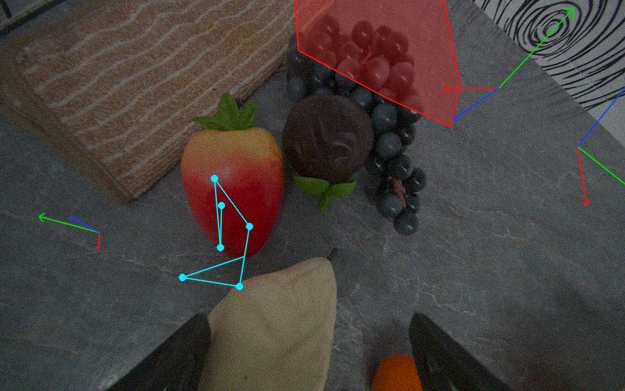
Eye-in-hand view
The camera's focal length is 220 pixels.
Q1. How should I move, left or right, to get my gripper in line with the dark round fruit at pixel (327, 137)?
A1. Right

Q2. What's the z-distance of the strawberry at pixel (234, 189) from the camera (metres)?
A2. 0.114 meters

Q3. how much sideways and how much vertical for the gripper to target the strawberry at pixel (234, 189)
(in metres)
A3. Left: 0.039 meters; up: 0.041 meters

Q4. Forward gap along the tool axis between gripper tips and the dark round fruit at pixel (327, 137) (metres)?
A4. 0.067 meters

